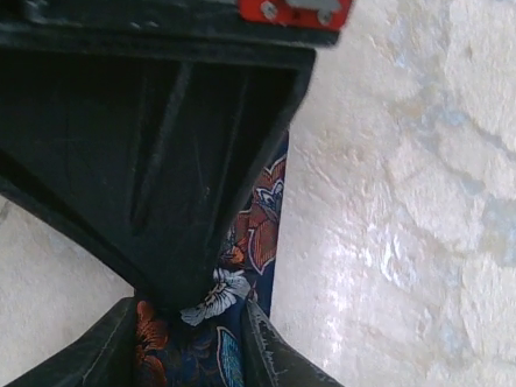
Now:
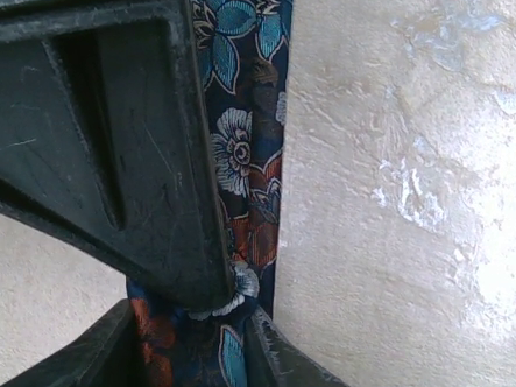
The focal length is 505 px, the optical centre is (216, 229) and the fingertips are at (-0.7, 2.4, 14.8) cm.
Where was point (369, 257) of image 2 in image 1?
[355, 310]
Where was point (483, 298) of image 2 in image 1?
[444, 354]
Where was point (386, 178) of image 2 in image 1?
[372, 240]
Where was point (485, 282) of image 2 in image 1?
[446, 339]
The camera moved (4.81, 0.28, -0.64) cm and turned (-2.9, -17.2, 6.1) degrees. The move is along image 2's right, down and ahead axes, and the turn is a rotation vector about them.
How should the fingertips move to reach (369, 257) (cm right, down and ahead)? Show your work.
Match in image 1: (355, 310)
Lens distortion: small
Corrected for the turn = (355, 310) rotated by (2.9, 17.2, -6.1) degrees = (545, 268)
Disparity in x = 545 - 369 = 176 px
Pixels from centre = 545 - 216 = 329 px
Depth = (focal length * move right - pixels from centre * move ahead) / disparity = (505 * 4.81 - 329 * (-0.64)) / 176 = (2429.05 - (-210.56)) / 176 = 2639.61 / 176 = 15.0 cm
Right of the camera = (x - centre x) * depth / focal length = (369 - 216) * 15.0 / 505 = 4.5 cm
Down from the camera = (y - centre y) * depth / focal length = (257 - 229) * 15.0 / 505 = 0.8 cm
From the fingertips = (right, down, depth) - fingertips = (4.5, 0.8, 15.0) - (-0.7, 2.4, 14.8) = (5.2, -1.6, 0.2) cm
Would closing now pinch that exact spot? no
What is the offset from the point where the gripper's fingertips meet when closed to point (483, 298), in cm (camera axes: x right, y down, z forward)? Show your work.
Match in image 1: (444, 354)
Lens distortion: small
Corrected for the turn = (444, 354) rotated by (2.9, 17.2, -6.1) degrees = (673, 312)
Disparity in x = 673 - 483 = 190 px
Pixels from centre = 673 - 216 = 457 px
Depth = (focal length * move right - pixels from centre * move ahead) / disparity = (505 * 4.81 - 457 * (-0.64)) / 190 = (2429.05 - (-292.48)) / 190 = 2721.53 / 190 = 14.3 cm
Right of the camera = (x - centre x) * depth / focal length = (483 - 216) * 14.3 / 505 = 7.6 cm
Down from the camera = (y - centre y) * depth / focal length = (298 - 229) * 14.3 / 505 = 2.0 cm
From the fingertips = (right, down, depth) - fingertips = (7.6, 2.0, 14.3) - (-0.7, 2.4, 14.8) = (8.3, -0.4, -0.5) cm
Would closing now pinch that exact spot? no
